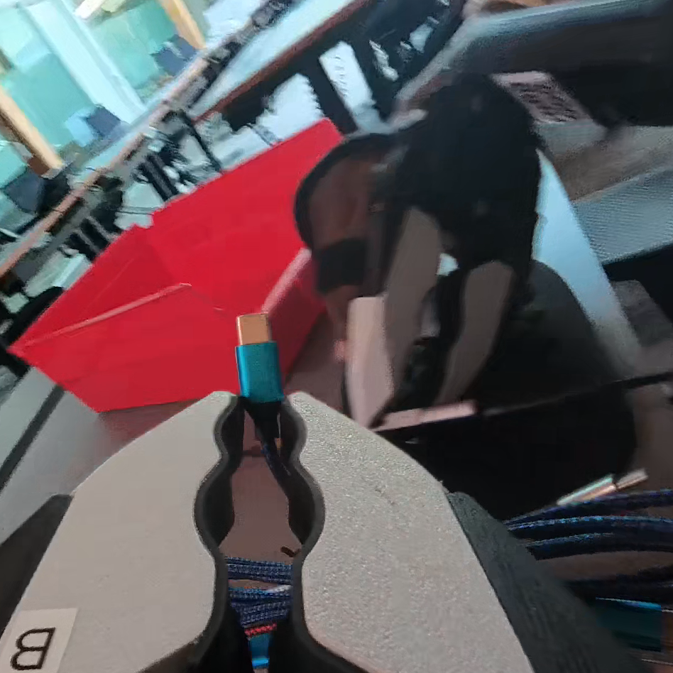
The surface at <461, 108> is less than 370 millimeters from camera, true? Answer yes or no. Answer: yes
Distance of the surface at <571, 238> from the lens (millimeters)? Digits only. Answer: 365
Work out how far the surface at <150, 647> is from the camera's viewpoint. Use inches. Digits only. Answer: 2.4
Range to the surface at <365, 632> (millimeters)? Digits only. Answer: 67
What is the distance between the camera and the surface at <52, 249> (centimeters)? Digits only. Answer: 263.6
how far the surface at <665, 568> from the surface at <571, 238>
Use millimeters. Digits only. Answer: 241
